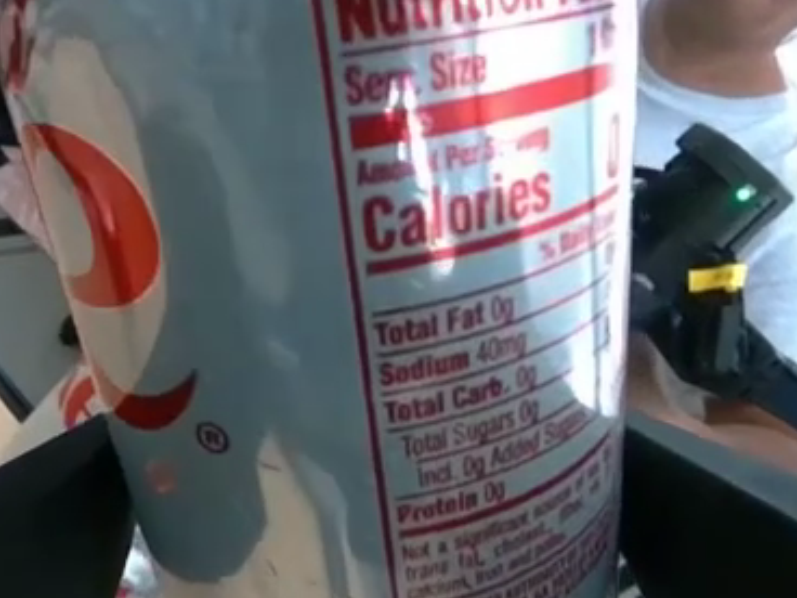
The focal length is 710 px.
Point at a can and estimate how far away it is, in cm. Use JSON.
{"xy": [325, 120], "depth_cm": 6.1}
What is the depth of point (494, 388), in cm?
7.0
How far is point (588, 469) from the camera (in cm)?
7.9
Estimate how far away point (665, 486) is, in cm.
8.8
